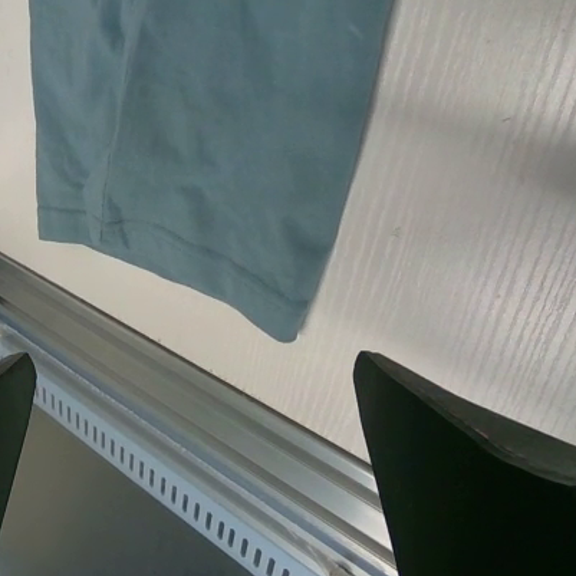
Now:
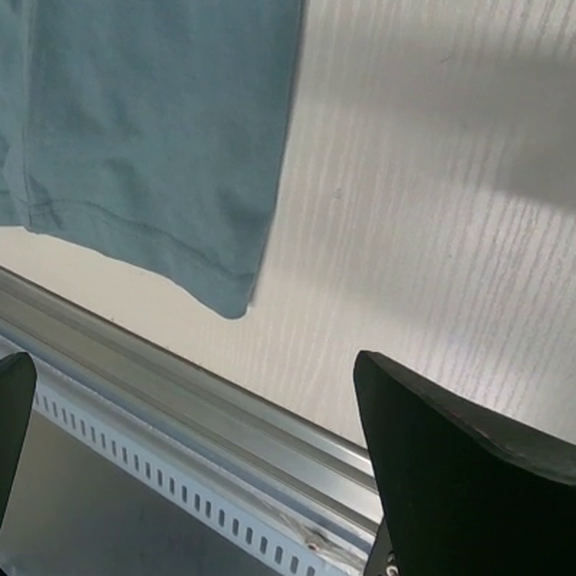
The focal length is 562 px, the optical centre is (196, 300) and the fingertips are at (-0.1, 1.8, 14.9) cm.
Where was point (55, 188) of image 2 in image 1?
[128, 209]
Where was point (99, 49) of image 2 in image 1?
[189, 87]
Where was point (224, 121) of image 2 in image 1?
[297, 159]
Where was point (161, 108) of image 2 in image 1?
[239, 144]
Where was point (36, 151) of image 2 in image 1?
[118, 174]
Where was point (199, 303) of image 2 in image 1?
[253, 325]
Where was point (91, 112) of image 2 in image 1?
[173, 143]
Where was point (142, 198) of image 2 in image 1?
[209, 224]
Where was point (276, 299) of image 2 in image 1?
[326, 327]
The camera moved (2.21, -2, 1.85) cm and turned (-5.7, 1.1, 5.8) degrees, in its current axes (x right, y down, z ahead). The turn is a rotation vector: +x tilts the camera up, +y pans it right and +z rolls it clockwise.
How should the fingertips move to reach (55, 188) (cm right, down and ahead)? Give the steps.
Same point in image 1: (128, 209)
Lens distortion: small
Corrected for the turn = (128, 209) rotated by (5.7, -1.1, -5.8) degrees = (104, 158)
Parallax in x = 104 − 55 = 49 px
Pixels from centre = 104 − 196 = -92 px
Depth = (focal length × move right − pixels from centre × move ahead) ÷ parallax = (562 × 2.21 − (-92) × 1.85) ÷ 49 = (1242.02 − (-170.2)) ÷ 49 = 1412.22 ÷ 49 = 28.8 cm
Right of the camera = (x − centre x) × depth ÷ focal length = (55 − 196) × 28.8 ÷ 562 = -7.2 cm
Down from the camera = (y − centre y) × depth ÷ focal length = (188 − 300) × 28.8 ÷ 562 = -5.7 cm
Offset = (right, down, depth) − fingertips = (-7.2, -5.7, 28.8) − (-0.1, 1.8, 14.9) = (-7.1, -7.5, 13.9) cm
Between the fingers? no
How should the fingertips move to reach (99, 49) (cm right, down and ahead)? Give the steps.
Same point in image 1: (189, 87)
Lens distortion: small
Corrected for the turn = (189, 87) rotated by (5.7, -1.1, -5.8) degrees = (152, 23)
Parallax in x = 152 − 99 = 53 px
Pixels from centre = 152 − 196 = -44 px
Depth = (focal length × move right − pixels from centre × move ahead) ÷ parallax = (562 × 2.21 − (-44) × 1.85) ÷ 53 = (1242.02 − (-81.4)) ÷ 53 = 1323.42 ÷ 53 = 25.0 cm
Right of the camera = (x − centre x) × depth ÷ focal length = (99 − 196) × 25.0 ÷ 562 = -4.3 cm
Down from the camera = (y − centre y) × depth ÷ focal length = (49 − 300) × 25.0 ÷ 562 = -11.2 cm
Offset = (right, down, depth) − fingertips = (-4.3, -11.2, 25.0) − (-0.1, 1.8, 14.9) = (-4.2, -13.0, 10.1) cm
Between the fingers? no
